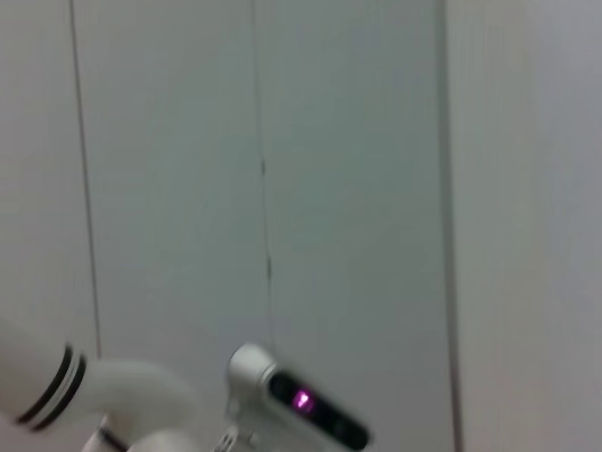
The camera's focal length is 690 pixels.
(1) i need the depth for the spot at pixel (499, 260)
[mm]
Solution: around 1063 millimetres
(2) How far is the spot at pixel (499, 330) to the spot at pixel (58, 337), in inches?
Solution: around 34.2 inches
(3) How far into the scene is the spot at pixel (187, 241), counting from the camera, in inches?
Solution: around 53.8 inches
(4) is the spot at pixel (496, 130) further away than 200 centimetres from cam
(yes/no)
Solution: no
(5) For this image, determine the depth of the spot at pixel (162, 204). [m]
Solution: around 1.364 metres
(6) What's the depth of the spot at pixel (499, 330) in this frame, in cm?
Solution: around 109.5 centimetres
